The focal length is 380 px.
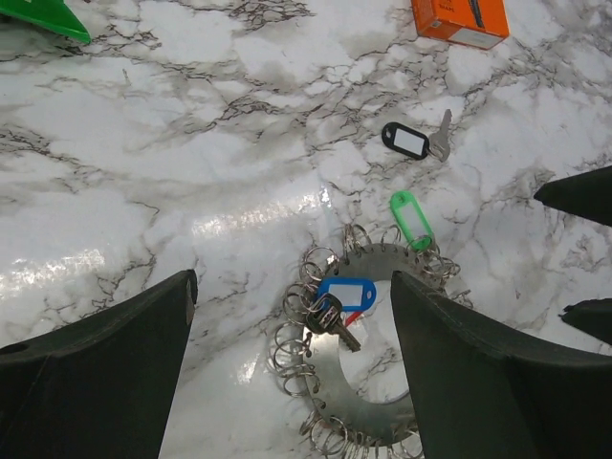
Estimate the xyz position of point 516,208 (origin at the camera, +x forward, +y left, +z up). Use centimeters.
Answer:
(36.5, -20.4, 2.5)

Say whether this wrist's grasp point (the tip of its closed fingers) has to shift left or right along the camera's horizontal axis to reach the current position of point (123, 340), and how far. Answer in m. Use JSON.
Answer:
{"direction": "left", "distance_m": 0.039}

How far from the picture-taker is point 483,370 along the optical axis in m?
0.073

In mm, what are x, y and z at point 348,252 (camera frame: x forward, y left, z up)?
(261, -28, -13)

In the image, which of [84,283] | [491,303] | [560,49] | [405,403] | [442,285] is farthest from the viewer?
[560,49]

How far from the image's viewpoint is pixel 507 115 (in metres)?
0.381

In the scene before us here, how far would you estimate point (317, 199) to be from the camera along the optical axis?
0.263 metres

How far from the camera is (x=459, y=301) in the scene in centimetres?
31.0

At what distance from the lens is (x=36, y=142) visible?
0.627 feet

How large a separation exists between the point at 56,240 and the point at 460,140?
32.0cm

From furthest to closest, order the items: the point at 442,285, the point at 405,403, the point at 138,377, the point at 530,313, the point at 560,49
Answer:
the point at 560,49
the point at 530,313
the point at 442,285
the point at 405,403
the point at 138,377

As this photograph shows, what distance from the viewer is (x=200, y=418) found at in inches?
8.16

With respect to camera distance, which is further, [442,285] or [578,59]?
[578,59]

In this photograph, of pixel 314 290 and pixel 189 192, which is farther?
pixel 314 290

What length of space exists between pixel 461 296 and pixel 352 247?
0.369 feet

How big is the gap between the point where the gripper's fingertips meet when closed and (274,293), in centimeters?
9.2

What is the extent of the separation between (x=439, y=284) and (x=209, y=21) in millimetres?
253

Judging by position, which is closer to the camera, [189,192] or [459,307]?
[459,307]

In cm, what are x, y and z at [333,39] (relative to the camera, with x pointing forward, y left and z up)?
(29.0, -1.9, 15.2)

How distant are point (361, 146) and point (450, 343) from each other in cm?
21.9

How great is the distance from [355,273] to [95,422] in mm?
194

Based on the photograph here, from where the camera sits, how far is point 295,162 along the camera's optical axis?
259 millimetres

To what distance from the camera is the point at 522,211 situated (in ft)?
1.208

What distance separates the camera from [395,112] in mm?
309

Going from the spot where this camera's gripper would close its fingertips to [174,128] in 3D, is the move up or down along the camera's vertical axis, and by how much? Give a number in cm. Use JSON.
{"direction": "up", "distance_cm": 8.2}

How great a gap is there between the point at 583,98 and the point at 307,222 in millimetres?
430

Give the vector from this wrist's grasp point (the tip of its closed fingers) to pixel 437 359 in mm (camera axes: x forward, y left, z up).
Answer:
(-50, -41, -14)
